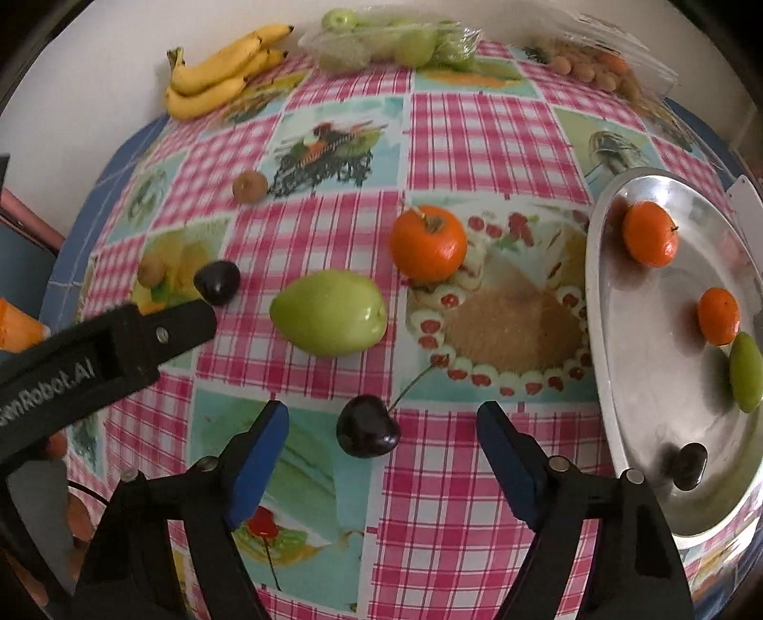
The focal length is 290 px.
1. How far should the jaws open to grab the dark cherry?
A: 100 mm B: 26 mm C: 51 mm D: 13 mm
B: 26 mm
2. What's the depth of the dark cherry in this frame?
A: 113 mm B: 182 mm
A: 113 mm
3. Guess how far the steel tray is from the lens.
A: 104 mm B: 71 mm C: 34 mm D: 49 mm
A: 104 mm
